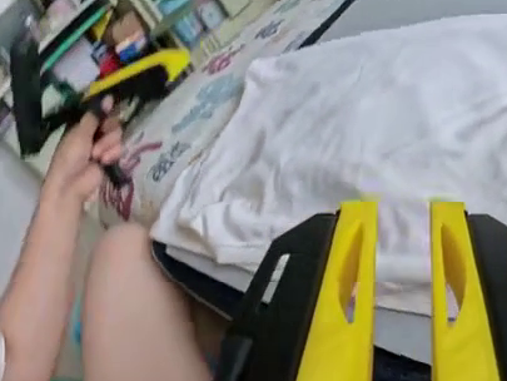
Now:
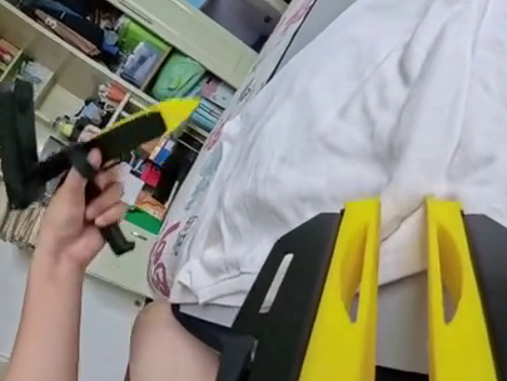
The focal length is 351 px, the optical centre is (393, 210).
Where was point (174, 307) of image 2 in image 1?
[156, 244]
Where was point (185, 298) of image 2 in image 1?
[185, 244]
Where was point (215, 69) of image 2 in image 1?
out of view
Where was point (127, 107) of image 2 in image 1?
out of view
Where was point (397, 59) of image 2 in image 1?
out of view
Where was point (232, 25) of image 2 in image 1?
out of view
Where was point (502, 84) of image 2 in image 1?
out of view
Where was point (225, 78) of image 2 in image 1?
out of view
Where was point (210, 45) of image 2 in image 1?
out of view
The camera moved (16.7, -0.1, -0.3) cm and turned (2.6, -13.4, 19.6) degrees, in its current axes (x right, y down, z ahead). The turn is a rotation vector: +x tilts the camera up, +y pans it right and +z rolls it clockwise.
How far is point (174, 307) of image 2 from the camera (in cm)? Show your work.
Same point in image 1: (156, 244)
Lens distortion: too large to triangulate
Estimated depth ≈ 49.8 cm
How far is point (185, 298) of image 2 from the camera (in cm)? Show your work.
Same point in image 1: (185, 244)
Lens distortion: too large to triangulate
Estimated depth ≈ 46.0 cm
